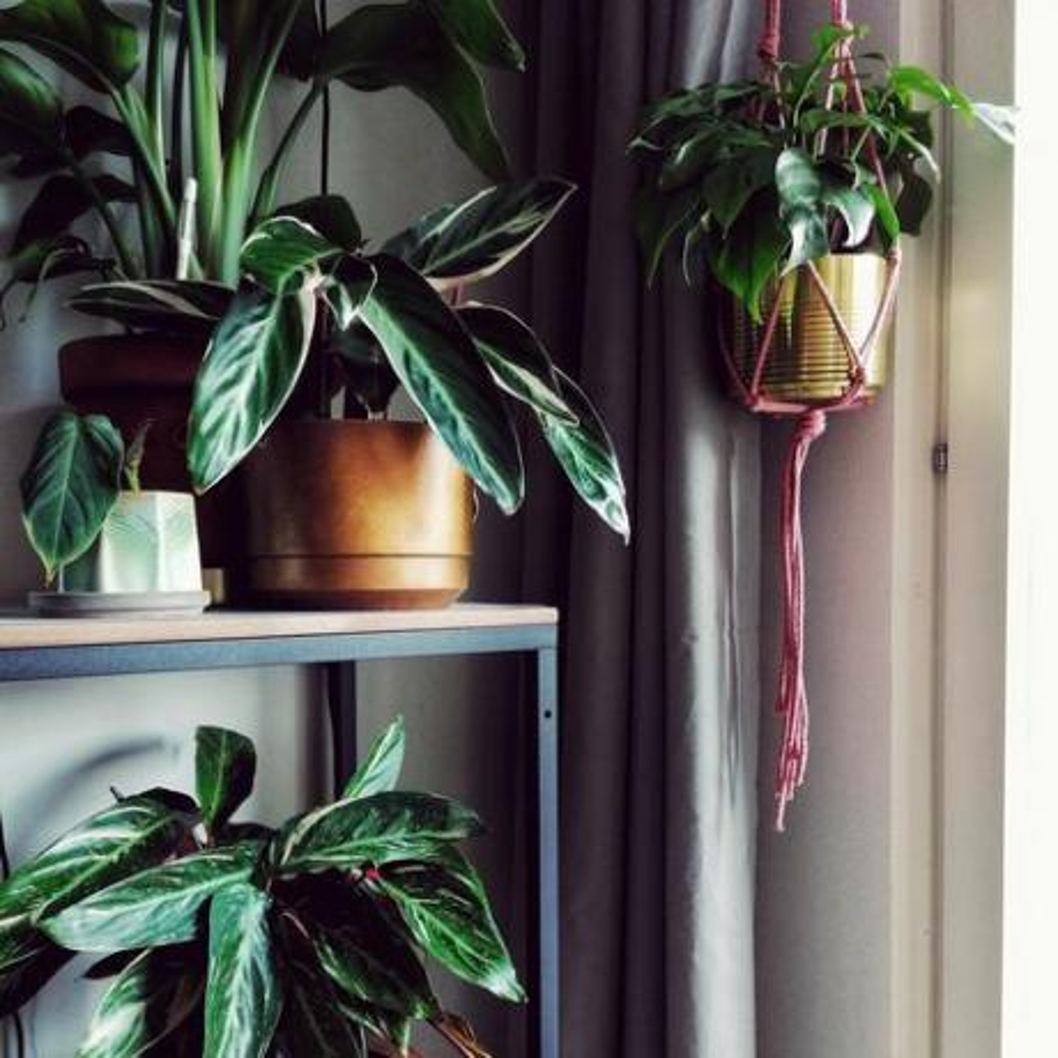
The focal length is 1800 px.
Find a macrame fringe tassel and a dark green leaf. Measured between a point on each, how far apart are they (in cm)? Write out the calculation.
Macrame fringe tassel: pixel (794, 622), depth ≈ 144.3 cm
Dark green leaf: pixel (445, 378), depth ≈ 114.7 cm
Offset in the image plane ≈ 31.6 cm
Depth offset = 144.3 - 114.7 = 29.6 cm
Distance = sqrt(offset in the image plane^2 + depth offset^2) = sqrt(31.6^2 + 29.6^2) = 43.3 cm
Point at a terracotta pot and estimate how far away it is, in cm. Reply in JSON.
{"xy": [159, 401], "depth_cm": 124.0}
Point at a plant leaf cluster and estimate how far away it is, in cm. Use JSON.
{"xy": [382, 341], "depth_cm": 114.0}
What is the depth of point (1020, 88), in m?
1.453
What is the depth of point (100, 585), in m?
1.128
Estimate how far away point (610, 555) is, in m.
1.506
